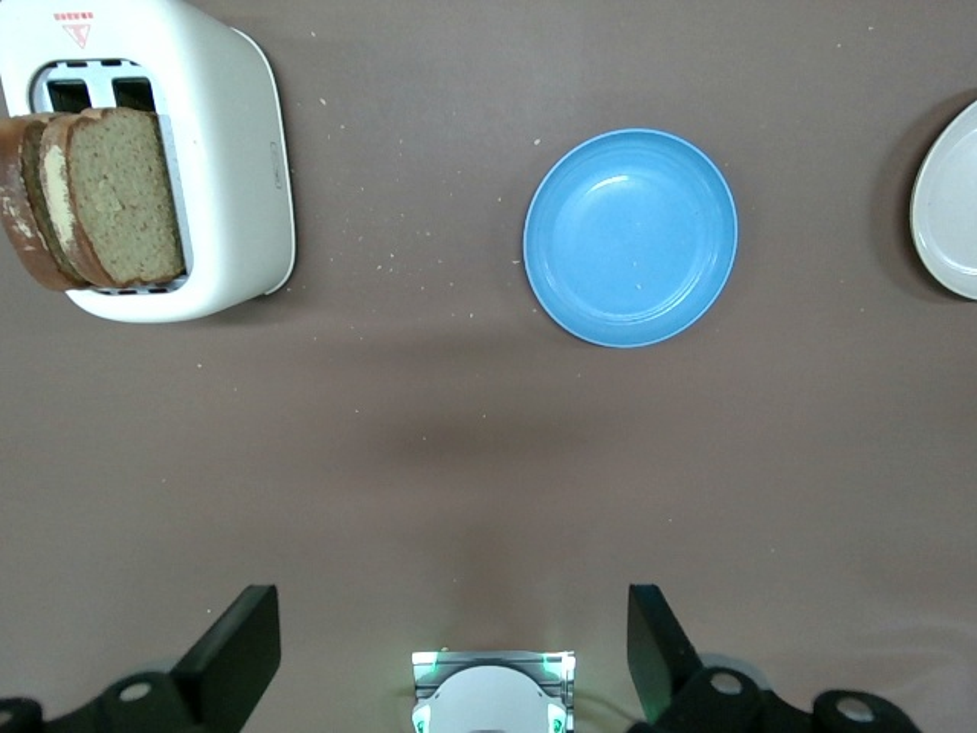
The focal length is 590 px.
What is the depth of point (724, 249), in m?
0.553
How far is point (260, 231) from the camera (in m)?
0.475
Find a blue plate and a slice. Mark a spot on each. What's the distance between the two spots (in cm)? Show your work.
Blue plate: at (629, 240), depth ~ 56.2 cm
Slice: at (103, 159), depth ~ 35.2 cm
Difference in the image plane ~ 36.4 cm
Depth difference = 56.2 - 35.2 = 21.0 cm
Total distance = sqrt(difference in the image plane**2 + depth difference**2) = sqrt(36.4**2 + 21.0**2) = 42.0 cm
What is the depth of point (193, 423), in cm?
62.1
